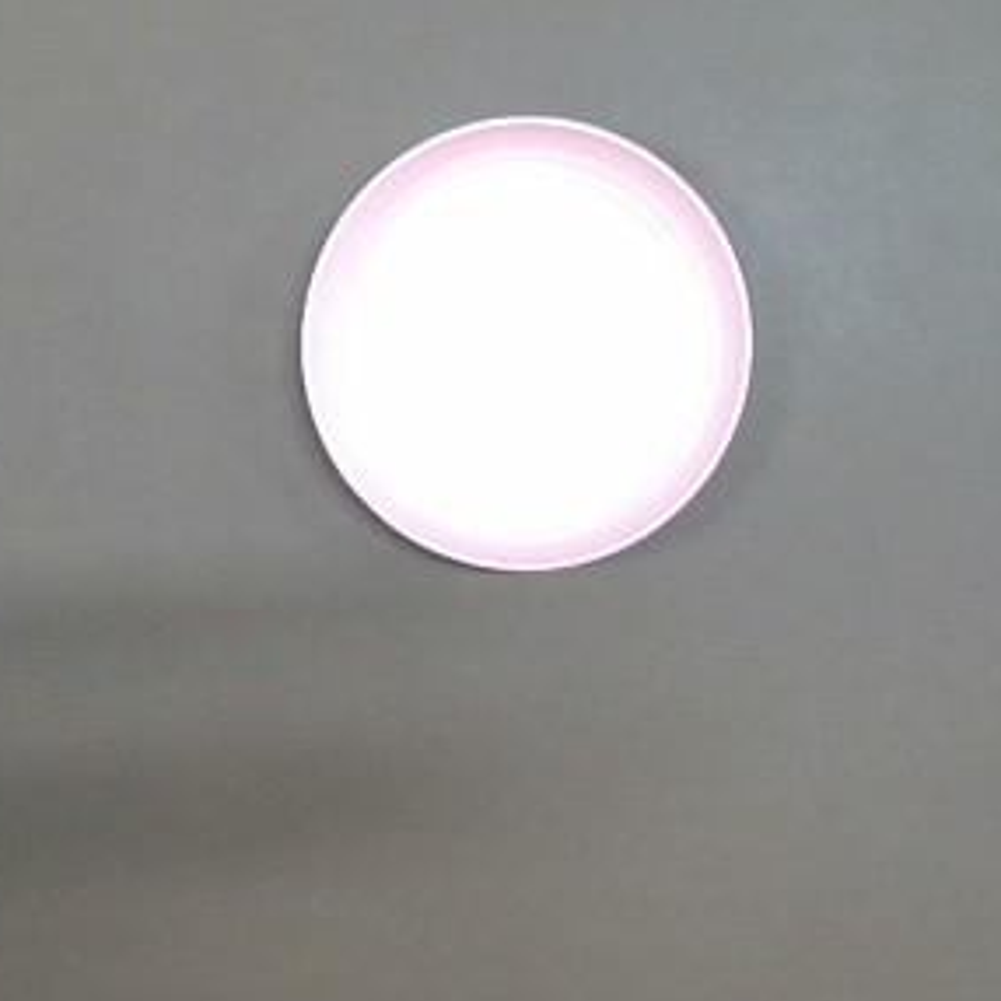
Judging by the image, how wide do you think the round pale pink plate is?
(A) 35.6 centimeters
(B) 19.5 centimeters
(B) 19.5 centimeters
